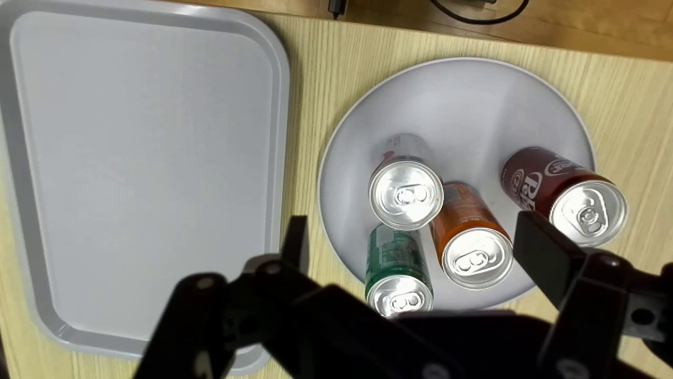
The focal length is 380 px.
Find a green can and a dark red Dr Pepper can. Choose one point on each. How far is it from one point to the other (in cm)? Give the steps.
Green can: at (396, 252), depth: about 33.8 cm
Dark red Dr Pepper can: at (536, 185), depth: about 30.6 cm
Gap in the image plane: about 12.2 cm
Depth gap = 33.8 - 30.6 = 3.2 cm
Distance = sqrt(gap in the image plane^2 + depth gap^2) = sqrt(12.2^2 + 3.2^2) = 12.6 cm
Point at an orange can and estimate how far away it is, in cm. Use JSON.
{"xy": [465, 216], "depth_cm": 31.0}
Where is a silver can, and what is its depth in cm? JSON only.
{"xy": [405, 195], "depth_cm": 28.6}
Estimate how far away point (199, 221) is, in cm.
42.5
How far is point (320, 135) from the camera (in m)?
0.39
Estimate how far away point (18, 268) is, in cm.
47.0
